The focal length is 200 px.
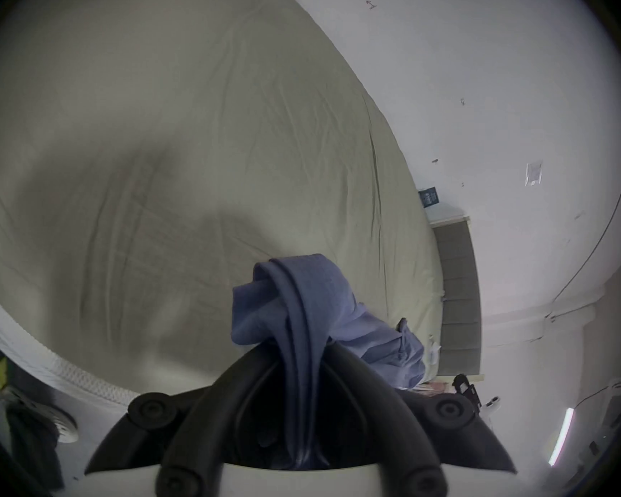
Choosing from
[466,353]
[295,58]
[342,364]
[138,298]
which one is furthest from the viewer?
[466,353]

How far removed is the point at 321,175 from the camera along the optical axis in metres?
0.287

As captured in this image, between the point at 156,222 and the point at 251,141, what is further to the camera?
the point at 251,141

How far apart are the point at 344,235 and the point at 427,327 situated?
82.0cm

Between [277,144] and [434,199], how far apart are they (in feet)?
4.926

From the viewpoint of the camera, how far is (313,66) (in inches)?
13.34

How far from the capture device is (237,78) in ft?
0.585

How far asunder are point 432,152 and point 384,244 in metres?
0.995

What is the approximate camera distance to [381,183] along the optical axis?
1.669ft

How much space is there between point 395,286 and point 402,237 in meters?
0.180

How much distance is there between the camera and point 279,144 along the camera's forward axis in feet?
0.736

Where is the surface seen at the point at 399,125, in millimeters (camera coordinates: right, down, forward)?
(510, -686, 941)

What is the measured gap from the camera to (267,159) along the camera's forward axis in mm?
207

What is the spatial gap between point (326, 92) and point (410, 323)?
67.9 centimetres

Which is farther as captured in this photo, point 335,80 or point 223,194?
point 335,80

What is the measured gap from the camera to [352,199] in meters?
0.352

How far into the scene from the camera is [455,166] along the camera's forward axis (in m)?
1.040

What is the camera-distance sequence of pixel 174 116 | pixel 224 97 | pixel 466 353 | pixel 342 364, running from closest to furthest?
1. pixel 342 364
2. pixel 174 116
3. pixel 224 97
4. pixel 466 353

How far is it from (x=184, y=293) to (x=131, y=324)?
0.151ft

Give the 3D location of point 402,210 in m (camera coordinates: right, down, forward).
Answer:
(0.325, -0.130, 0.664)

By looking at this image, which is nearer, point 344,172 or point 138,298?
point 138,298

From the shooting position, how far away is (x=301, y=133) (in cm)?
26.2

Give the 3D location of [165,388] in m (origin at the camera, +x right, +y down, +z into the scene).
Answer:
(-0.105, 0.106, 0.102)
